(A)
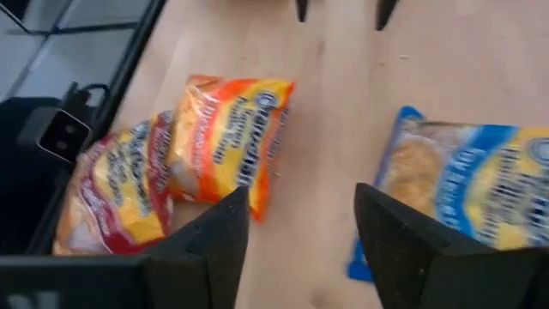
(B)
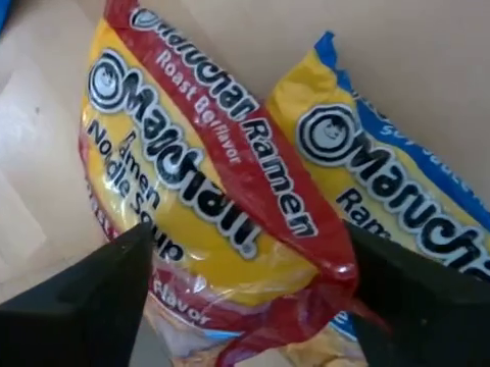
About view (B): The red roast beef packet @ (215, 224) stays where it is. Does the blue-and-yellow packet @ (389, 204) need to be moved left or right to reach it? left
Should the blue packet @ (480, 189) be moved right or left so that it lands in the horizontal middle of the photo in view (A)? left
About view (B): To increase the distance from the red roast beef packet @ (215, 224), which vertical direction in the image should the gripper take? down
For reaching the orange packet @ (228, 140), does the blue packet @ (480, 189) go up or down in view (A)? up
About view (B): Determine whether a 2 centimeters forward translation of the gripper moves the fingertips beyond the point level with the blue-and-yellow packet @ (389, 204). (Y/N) Y
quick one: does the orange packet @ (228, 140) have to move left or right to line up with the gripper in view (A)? right
